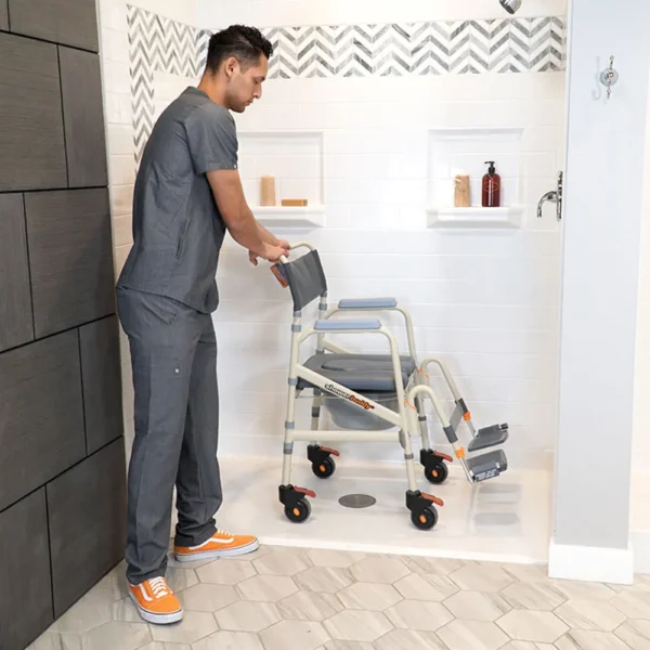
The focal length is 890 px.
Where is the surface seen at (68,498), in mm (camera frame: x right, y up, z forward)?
(-739, -502, 2562)

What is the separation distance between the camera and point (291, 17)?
3.48 metres

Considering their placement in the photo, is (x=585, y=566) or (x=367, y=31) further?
(x=367, y=31)

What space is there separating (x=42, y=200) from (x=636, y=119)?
165cm

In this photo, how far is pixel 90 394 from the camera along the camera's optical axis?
267 centimetres

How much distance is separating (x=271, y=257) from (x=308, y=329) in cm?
32

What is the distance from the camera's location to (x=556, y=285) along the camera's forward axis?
11.3 ft

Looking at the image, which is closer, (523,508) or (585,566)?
(585,566)

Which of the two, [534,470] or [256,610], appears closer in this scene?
[256,610]

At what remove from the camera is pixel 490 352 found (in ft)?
11.7

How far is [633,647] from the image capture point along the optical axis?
234 centimetres

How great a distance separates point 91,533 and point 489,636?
121 cm

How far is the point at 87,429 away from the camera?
2658mm

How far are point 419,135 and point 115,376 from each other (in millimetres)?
1506

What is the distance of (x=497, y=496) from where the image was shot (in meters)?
3.34

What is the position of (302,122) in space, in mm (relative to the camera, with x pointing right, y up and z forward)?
(-88, 802, 3523)

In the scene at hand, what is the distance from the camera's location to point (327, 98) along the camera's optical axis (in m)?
3.49

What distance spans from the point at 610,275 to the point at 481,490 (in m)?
1.17

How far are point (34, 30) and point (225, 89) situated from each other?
558 millimetres

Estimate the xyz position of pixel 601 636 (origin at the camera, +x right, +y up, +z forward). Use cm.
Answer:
(75, -84, 239)

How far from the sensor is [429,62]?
3.39m
